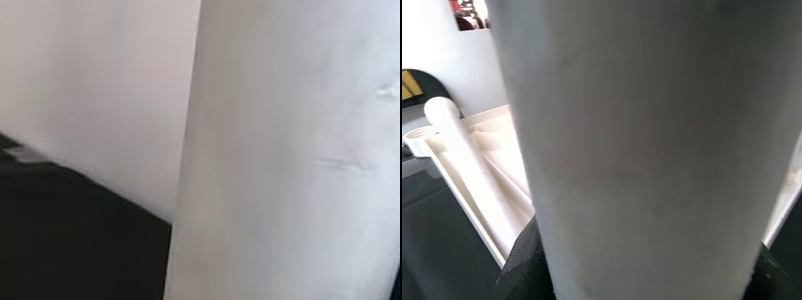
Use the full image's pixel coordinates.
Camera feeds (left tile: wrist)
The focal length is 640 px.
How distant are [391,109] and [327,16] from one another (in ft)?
0.042

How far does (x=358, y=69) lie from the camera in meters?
0.067

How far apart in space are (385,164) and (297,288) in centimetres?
1.7

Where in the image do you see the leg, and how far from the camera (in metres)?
[318, 190], 0.069 metres

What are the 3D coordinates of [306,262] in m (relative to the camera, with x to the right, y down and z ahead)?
(0.012, 0.013, 0.071)

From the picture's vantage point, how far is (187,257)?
7.7cm

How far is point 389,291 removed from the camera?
0.082m

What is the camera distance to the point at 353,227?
7.2cm

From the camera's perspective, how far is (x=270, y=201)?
70mm

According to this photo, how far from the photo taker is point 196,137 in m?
0.075

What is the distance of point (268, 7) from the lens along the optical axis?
66 mm

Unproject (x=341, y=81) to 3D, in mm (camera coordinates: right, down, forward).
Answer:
(14, -7, 66)

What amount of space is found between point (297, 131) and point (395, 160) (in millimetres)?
13

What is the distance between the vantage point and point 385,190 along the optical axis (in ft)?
0.238
